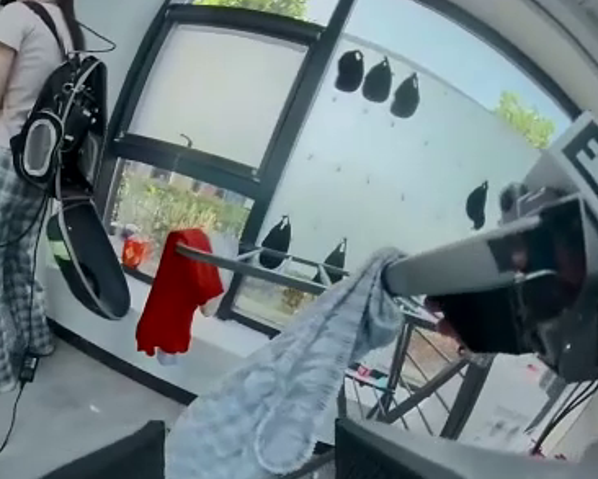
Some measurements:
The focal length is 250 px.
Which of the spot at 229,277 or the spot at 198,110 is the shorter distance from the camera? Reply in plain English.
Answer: The closer one is the spot at 229,277.
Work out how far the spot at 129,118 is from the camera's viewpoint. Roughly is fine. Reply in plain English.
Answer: 114 cm, roughly.
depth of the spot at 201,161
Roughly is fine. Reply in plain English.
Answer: Roughly 114 cm.
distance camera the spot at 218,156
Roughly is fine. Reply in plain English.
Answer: It's 115 cm away.
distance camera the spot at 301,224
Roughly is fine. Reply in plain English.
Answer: I'd say 124 cm.
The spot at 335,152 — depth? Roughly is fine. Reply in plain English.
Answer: I'd say 124 cm.
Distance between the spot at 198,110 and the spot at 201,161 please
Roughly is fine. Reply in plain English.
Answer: 29 cm
